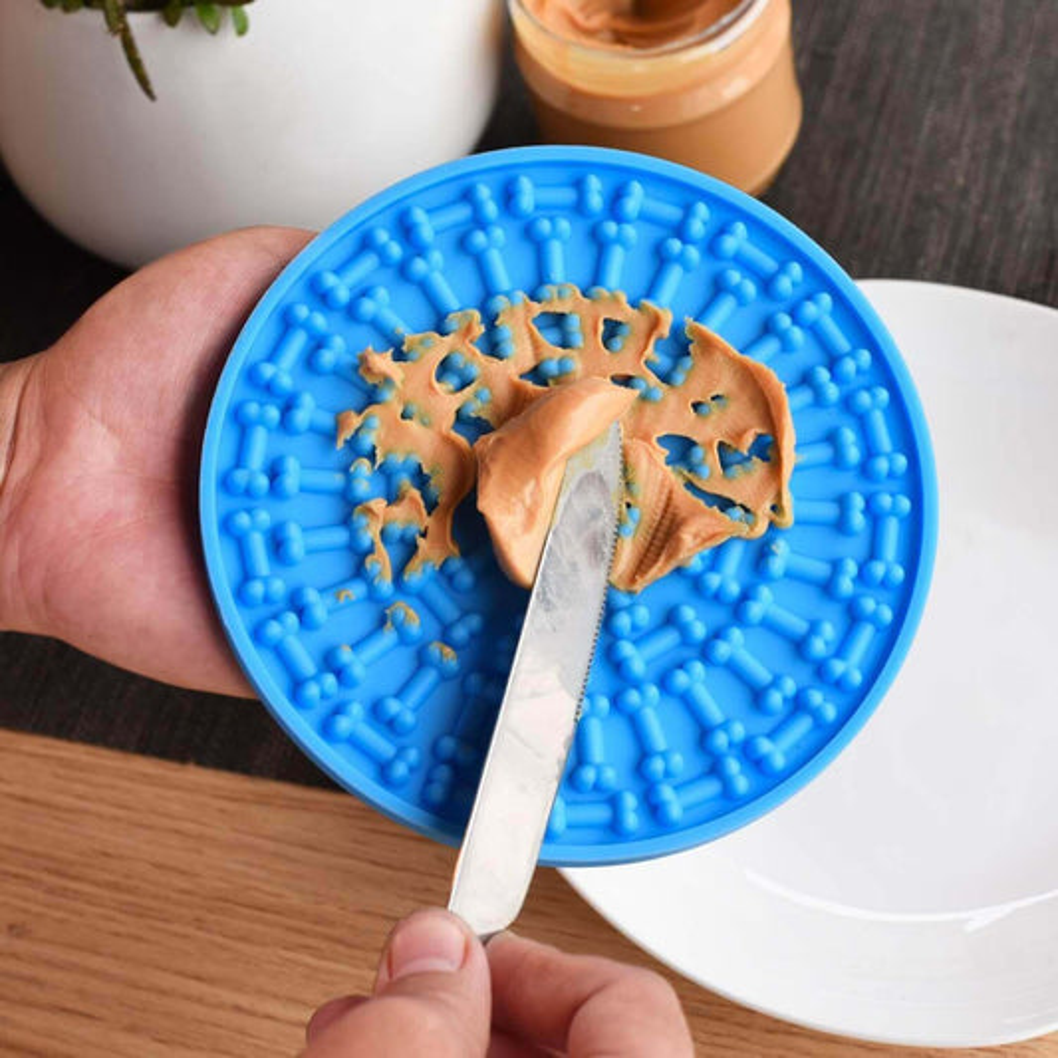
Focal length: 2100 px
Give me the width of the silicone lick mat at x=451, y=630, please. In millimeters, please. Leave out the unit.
155
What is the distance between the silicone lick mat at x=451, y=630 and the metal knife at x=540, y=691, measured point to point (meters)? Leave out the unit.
0.032
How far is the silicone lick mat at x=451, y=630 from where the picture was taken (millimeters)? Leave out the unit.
450
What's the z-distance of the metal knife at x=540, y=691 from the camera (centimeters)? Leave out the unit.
42.8
